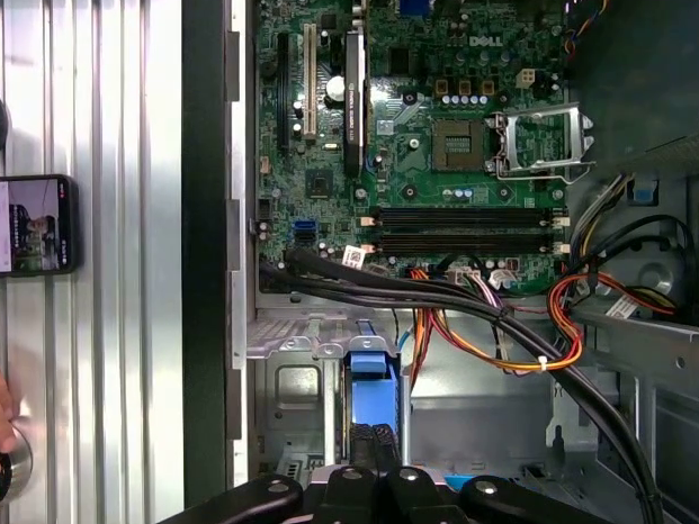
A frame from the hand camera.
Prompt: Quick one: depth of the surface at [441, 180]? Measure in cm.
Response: 35.4

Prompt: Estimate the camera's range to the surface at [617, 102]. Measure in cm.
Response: 30.2

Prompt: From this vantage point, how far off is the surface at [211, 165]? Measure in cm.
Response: 19.4

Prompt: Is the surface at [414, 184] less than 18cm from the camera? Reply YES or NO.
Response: NO

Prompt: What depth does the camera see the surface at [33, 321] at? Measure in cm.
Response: 36.3

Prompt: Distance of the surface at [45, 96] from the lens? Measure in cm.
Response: 36.4

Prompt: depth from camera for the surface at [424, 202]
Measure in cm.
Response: 35.4

